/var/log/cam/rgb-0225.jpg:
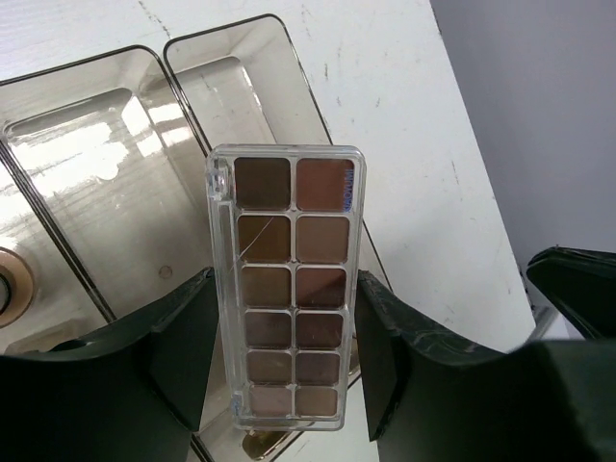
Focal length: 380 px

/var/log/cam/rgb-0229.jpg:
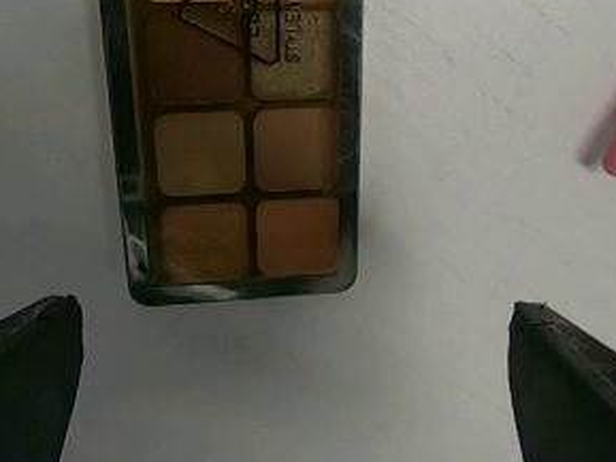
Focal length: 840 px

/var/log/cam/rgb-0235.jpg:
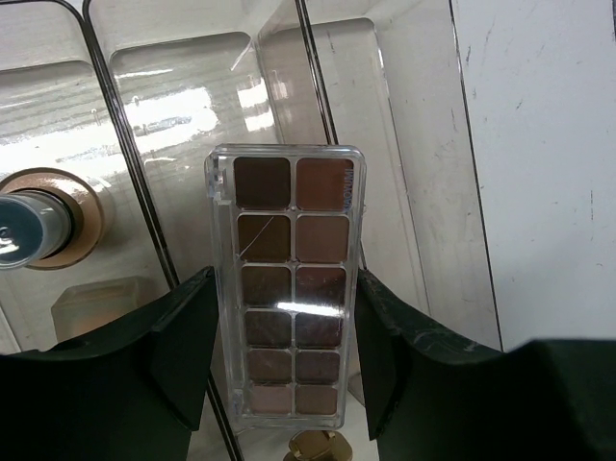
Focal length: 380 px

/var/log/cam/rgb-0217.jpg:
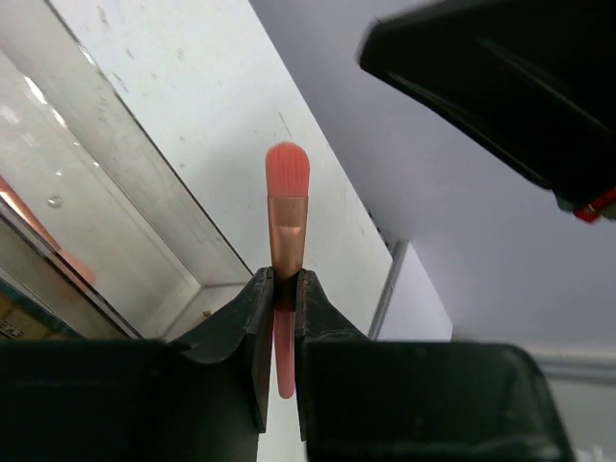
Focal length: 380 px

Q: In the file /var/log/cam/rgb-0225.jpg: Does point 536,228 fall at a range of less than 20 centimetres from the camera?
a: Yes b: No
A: b
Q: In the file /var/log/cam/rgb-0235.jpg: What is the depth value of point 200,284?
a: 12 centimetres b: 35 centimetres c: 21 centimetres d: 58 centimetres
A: a
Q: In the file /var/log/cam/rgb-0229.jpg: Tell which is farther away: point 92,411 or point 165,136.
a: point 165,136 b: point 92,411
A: b
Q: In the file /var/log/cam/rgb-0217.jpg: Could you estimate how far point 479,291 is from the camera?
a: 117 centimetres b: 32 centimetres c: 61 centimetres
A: c
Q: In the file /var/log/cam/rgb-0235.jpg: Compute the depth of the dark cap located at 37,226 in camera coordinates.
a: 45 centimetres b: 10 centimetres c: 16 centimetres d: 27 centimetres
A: b
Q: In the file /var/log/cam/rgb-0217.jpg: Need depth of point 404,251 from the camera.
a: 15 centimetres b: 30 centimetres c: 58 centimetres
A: c
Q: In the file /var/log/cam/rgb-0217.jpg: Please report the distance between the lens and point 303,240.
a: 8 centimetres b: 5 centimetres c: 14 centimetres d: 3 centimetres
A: c
